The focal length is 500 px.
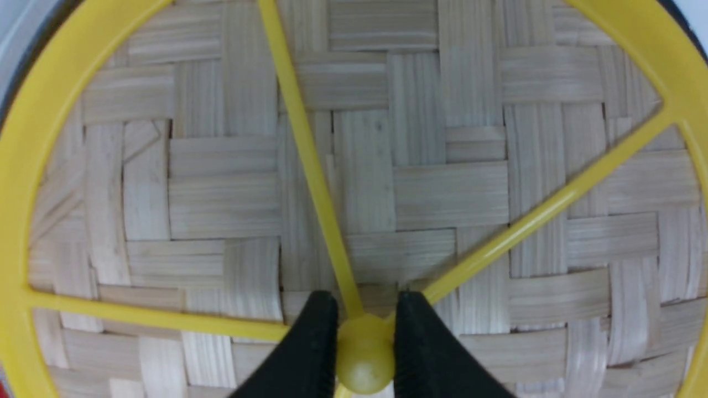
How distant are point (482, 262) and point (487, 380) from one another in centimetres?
6.4

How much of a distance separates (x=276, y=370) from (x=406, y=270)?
68mm

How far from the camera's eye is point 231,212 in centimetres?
14.0

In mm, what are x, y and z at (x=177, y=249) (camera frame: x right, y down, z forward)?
(-50, 12, 141)

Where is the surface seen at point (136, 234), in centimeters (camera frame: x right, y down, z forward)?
(-6.2, 0.8, 14.2)

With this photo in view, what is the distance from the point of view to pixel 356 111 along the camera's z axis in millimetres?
143

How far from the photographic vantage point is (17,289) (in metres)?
0.15

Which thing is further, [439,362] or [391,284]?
[391,284]

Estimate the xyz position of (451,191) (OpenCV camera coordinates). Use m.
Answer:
(0.027, -0.004, 0.142)

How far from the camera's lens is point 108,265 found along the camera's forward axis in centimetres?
14.4

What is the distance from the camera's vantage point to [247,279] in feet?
0.47

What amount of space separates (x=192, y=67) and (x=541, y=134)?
0.335ft

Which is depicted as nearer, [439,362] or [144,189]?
[439,362]

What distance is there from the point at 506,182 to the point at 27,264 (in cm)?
14.3

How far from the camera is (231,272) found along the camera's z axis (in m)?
0.14

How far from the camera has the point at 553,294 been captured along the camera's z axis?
5.48 inches

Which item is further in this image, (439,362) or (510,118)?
(510,118)

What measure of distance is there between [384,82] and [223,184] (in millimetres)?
54

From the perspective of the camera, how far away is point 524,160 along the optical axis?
0.457 feet

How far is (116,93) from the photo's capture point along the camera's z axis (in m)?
0.15

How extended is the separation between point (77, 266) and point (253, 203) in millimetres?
57
